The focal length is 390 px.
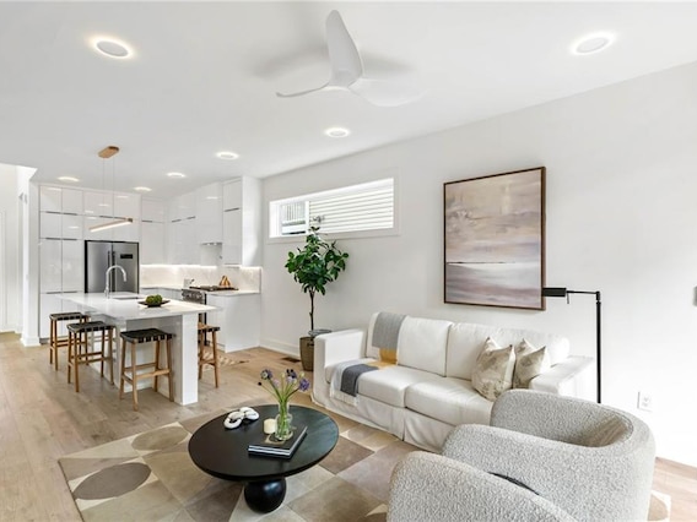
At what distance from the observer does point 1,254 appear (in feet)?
24.2

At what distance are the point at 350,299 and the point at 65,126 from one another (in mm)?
3431

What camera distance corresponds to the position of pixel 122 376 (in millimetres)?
3819

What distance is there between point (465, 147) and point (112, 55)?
9.63 ft

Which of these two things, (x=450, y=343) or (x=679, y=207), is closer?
(x=679, y=207)

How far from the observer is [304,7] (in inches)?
79.0

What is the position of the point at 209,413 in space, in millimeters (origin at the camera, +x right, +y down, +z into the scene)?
(-1292, 1414, 3571)

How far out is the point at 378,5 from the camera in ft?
6.53

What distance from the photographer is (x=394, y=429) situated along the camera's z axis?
3.10 metres

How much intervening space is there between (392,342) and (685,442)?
86.3 inches

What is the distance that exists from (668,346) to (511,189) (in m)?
1.59

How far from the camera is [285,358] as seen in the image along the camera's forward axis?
5.46m

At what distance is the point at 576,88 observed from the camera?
118 inches

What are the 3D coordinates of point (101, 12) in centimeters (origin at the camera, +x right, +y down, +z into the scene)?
(-129, -130, 200)

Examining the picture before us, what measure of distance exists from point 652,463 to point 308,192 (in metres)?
4.60

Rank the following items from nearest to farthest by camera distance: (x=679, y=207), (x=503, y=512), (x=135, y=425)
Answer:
(x=503, y=512)
(x=679, y=207)
(x=135, y=425)

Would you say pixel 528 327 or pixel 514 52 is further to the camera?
pixel 528 327

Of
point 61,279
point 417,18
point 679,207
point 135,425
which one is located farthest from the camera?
point 61,279

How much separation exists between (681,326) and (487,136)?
207 cm

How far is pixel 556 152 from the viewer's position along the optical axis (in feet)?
10.5

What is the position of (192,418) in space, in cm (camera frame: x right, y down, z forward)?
(-139, 140, 343)

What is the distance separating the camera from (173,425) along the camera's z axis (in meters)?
3.27

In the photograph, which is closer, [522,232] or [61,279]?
[522,232]
